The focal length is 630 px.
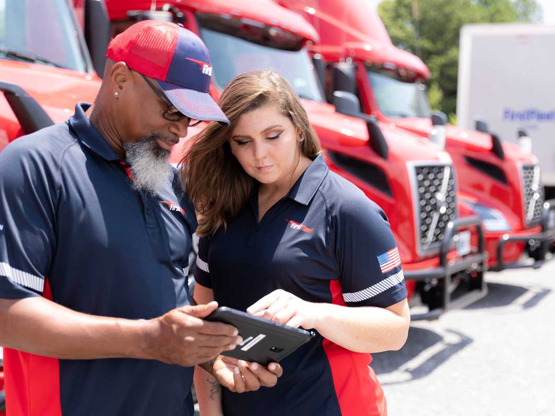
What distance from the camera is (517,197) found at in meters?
7.57

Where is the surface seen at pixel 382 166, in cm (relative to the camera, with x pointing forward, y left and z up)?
(521, -86, 34)

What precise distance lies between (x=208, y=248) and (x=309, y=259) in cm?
40

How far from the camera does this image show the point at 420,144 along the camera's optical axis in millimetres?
5723

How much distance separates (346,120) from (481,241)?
1653 mm

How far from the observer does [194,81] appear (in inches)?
67.6

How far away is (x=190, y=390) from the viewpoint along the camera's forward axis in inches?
77.6

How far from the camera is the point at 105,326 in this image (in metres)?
1.44

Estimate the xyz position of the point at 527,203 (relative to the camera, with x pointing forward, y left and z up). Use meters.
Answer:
(7.67, -3.03, 0.05)

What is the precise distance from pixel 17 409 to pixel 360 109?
6.86 metres

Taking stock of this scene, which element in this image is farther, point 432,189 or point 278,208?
point 432,189

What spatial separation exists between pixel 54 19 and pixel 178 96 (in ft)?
8.32

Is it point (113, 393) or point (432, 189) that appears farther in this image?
point (432, 189)

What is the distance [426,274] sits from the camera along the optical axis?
4980 millimetres

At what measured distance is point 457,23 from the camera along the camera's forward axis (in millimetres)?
47539

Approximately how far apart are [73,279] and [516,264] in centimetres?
630

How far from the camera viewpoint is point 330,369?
6.49 feet

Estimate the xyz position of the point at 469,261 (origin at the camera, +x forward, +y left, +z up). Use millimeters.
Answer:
(5517, -1670, -468)

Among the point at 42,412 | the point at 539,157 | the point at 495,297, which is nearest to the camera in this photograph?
the point at 42,412

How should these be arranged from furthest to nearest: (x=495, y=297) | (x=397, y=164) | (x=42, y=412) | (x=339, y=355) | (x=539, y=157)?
1. (x=539, y=157)
2. (x=495, y=297)
3. (x=397, y=164)
4. (x=339, y=355)
5. (x=42, y=412)

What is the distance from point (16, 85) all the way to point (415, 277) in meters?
3.30

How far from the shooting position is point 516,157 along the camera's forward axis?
7907mm

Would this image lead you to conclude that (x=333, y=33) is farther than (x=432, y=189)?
Yes
